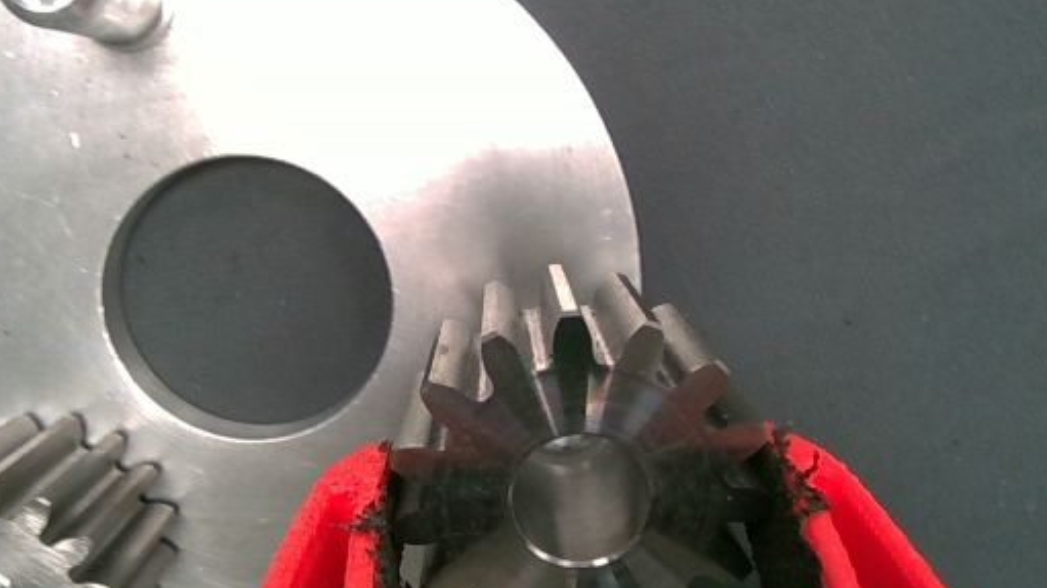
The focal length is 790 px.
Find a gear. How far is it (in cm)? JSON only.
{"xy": [564, 474], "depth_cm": 8.7}
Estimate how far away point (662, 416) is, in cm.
8.4
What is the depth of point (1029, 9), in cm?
14.1
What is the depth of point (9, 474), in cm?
12.0
